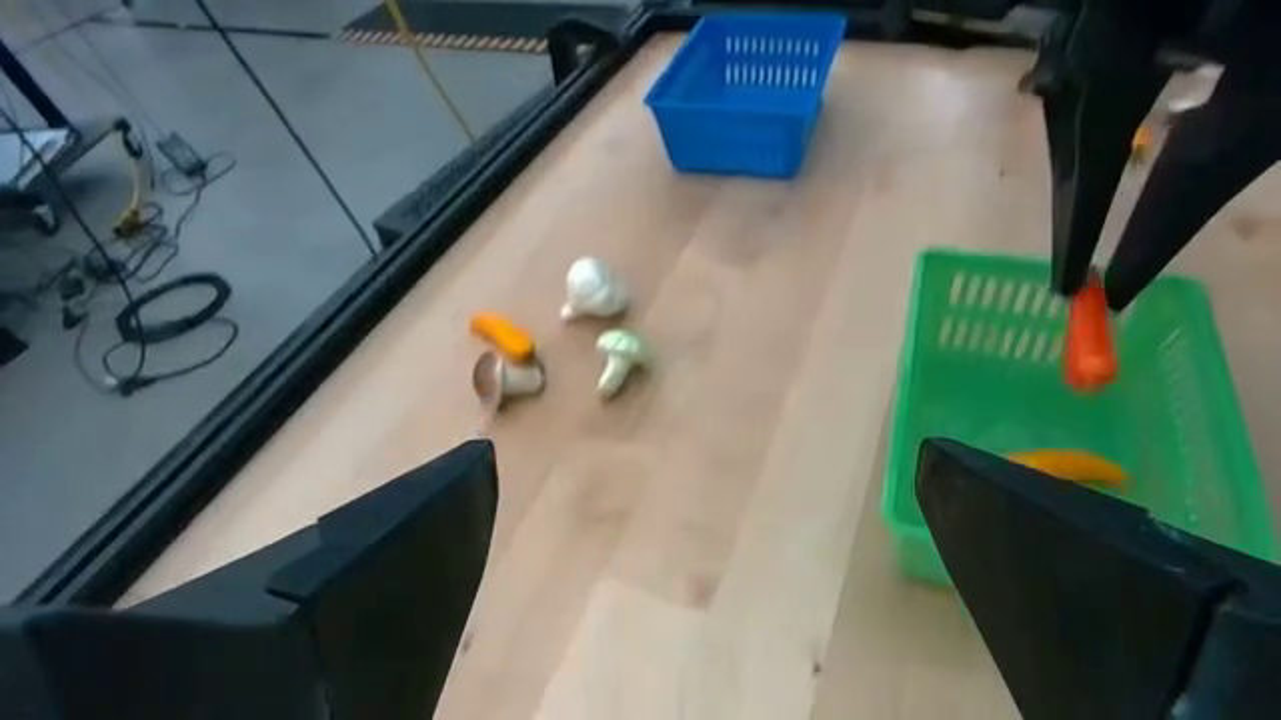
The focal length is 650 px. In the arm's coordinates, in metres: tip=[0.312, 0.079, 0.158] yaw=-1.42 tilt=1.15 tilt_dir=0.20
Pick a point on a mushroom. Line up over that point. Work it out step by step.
Mushroom: at (593, 287)
Spot straight below the gripper: below the image
Offset right in the image ≈ -0.054 m
Offset up in the image ≈ 0.224 m
Image right, in the arm's axes = (cos(yaw), sin(yaw)) = (cos(-1.42), sin(-1.42)) = (0.150, -0.989)
Image up, in the arm's axes = (-sin(yaw), cos(yaw)) = (0.989, 0.150)
Move = offset right × image right + offset up × image up = -0.054 × (0.150, -0.989) + 0.224 × (0.989, 0.150) = (0.213, 0.087) m
Goal = tip + move = (0.312, 0.079) + (0.213, 0.087) = (0.525, 0.166) m
Length of the move = √(0.213² + 0.087²) = 0.230 m
Lined up to begin with (within 0.02 m)? 0.230 ≥ 0.02, so no
